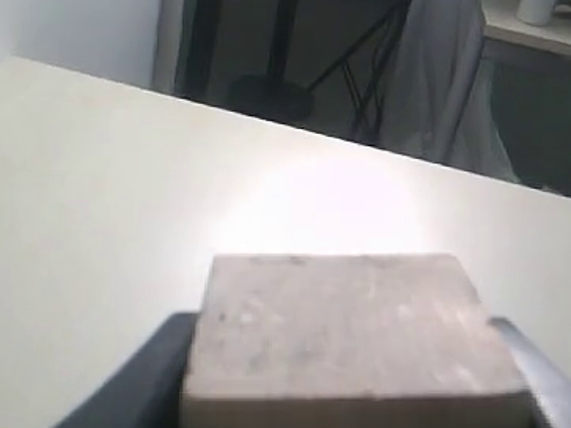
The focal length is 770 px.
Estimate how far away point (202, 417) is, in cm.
8.4
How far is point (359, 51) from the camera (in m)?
2.705
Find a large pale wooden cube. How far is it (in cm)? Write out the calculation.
Pixel: (357, 403)
Edges: (183, 416), (527, 416)
Size in the image = 527 - 183 = 344 px
True size ~ 3.8 cm
Depth = focal length * true size / size in the image = 770 * 3.8 / 344 = 8.5 cm
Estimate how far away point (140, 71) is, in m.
1.392
